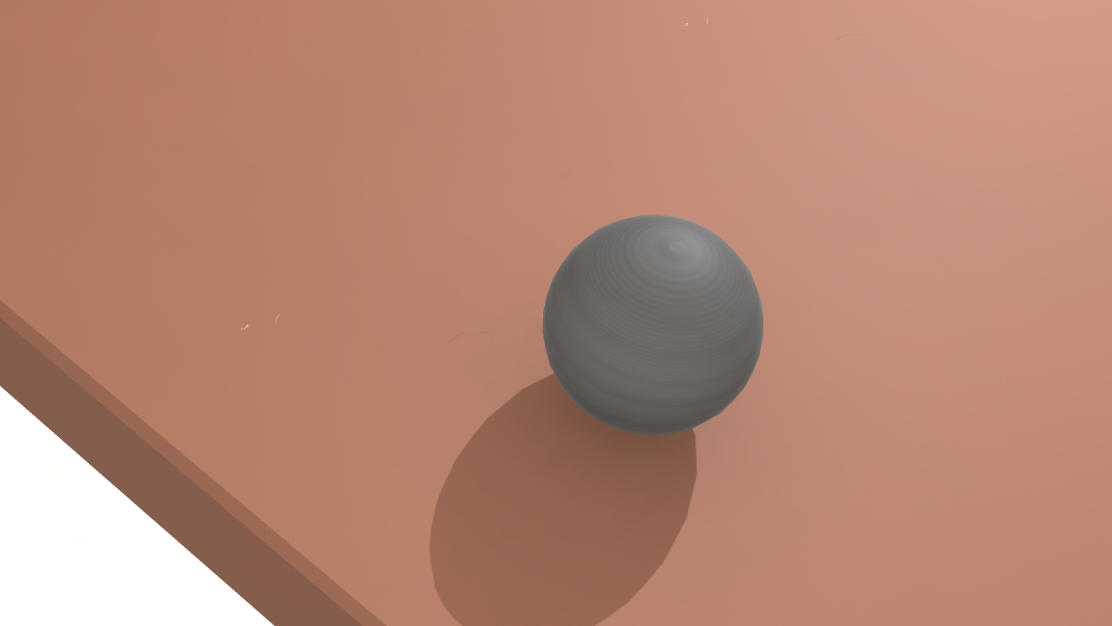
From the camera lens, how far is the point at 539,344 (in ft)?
1.022

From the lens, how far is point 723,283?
10.79 inches

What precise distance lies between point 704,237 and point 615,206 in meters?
0.066

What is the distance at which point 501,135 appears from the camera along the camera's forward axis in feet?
1.163

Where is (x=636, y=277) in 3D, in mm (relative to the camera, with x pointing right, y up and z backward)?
(15, 6, -271)

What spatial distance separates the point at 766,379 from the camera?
31.4 centimetres

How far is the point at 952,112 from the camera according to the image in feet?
1.269

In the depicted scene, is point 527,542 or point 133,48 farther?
point 133,48

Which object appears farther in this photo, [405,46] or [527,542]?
[405,46]

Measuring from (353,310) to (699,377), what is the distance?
0.260ft

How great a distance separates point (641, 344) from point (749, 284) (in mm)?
27

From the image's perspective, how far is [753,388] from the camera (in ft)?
1.024

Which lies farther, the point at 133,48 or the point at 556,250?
the point at 133,48

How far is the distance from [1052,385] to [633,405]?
0.349ft

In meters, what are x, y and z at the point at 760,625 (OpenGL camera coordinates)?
(0.037, -0.057, -0.273)

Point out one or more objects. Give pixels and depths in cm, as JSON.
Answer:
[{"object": "ball", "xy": [653, 325], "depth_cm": 26.9}]

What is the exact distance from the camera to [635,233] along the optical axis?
0.912ft

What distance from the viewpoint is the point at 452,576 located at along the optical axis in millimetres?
270
